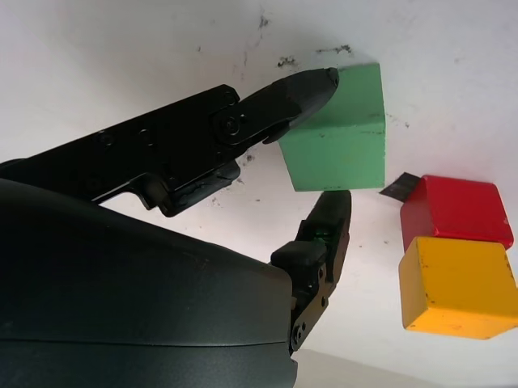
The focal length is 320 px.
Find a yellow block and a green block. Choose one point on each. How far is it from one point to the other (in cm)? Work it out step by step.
Yellow block: pixel (457, 286), depth ≈ 17.3 cm
Green block: pixel (335, 151), depth ≈ 14.8 cm
Difference in the image plane ≈ 10.1 cm
Depth difference = 17.3 - 14.8 = 2.5 cm
Distance = sqrt(difference in the image plane^2 + depth difference^2) = sqrt(10.1^2 + 2.5^2) = 10.4 cm
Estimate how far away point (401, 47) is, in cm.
15.3
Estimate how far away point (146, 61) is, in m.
0.181
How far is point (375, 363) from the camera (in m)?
0.727
